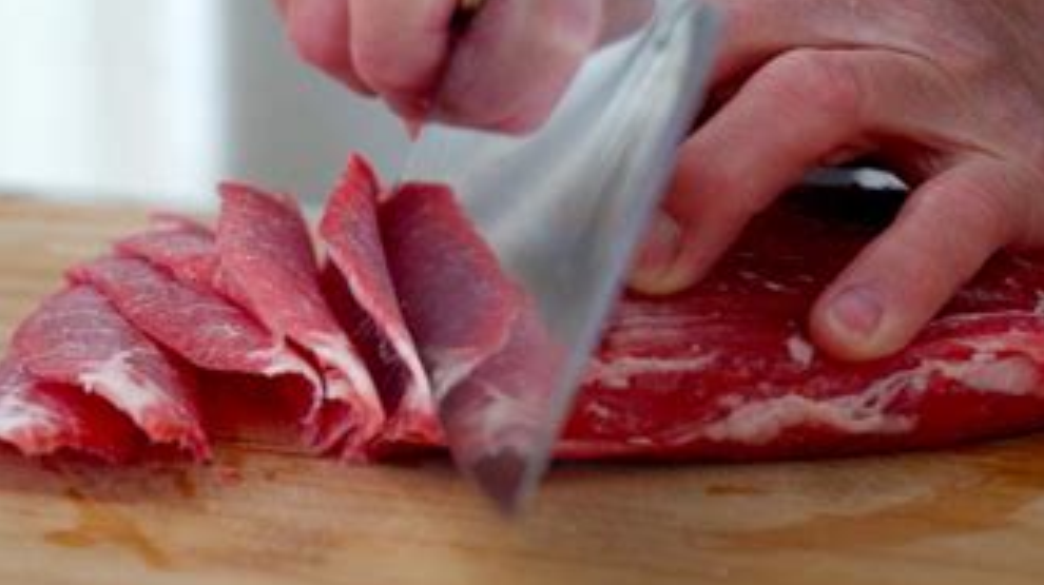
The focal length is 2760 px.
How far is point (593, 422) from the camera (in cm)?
58.2
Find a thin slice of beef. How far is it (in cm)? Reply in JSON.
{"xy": [374, 305], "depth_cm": 59.8}
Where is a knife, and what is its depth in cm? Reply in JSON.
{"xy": [555, 166], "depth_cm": 57.1}
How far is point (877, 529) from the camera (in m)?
0.562
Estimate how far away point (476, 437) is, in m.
0.555
